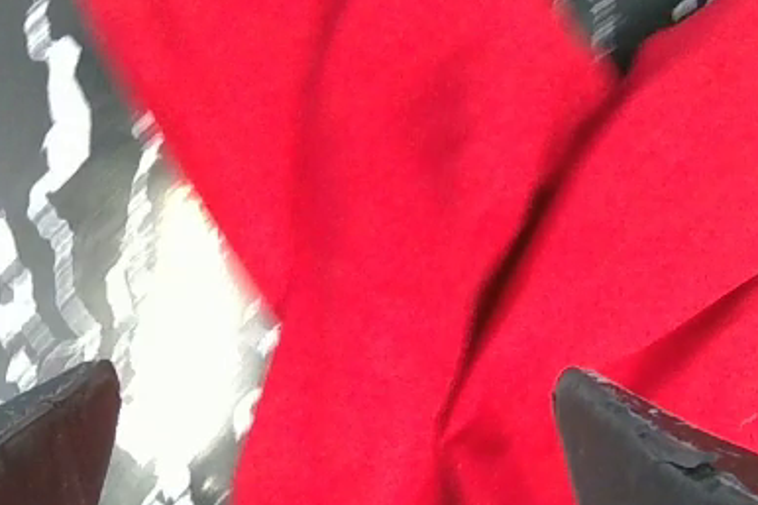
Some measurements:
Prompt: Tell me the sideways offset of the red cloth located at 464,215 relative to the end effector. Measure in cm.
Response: 4.0 cm right.

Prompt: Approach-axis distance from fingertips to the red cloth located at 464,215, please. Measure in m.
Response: About 0.102 m.

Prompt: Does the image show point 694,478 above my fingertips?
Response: No.

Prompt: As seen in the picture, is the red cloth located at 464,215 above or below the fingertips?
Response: Above.

